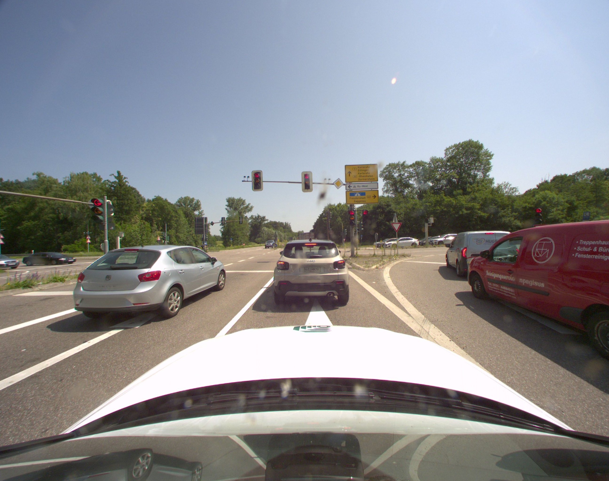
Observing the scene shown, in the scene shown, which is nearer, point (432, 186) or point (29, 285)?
point (29, 285)

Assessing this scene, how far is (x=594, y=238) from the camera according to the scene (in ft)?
10.1

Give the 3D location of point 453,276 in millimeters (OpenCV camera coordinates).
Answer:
(5759, 1460, 9042)

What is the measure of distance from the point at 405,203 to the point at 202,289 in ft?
196

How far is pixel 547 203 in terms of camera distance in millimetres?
45509

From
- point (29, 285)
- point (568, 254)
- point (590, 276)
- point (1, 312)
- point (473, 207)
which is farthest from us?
point (473, 207)

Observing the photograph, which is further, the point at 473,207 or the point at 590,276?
the point at 473,207

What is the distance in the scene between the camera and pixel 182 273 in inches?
195

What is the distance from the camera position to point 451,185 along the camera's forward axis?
62.3 m

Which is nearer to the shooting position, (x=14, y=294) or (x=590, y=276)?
(x=590, y=276)

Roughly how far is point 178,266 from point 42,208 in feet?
282

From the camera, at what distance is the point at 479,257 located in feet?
18.9

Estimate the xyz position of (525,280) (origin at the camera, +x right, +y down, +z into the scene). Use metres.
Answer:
(3.94, 0.74, 4.14)

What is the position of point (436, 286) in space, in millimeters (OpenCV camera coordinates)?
(4060, 1475, 7255)

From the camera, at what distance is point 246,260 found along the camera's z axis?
1801 centimetres

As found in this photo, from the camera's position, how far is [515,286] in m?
4.40

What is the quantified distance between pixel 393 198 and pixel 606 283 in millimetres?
64034

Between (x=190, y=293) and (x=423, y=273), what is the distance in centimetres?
893

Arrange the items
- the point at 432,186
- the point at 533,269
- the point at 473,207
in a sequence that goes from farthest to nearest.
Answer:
the point at 432,186 > the point at 473,207 > the point at 533,269

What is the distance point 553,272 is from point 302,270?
424 centimetres

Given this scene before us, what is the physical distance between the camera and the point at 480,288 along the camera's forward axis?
18.5ft

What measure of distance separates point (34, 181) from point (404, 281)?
11508 cm

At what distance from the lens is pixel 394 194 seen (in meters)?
72.4
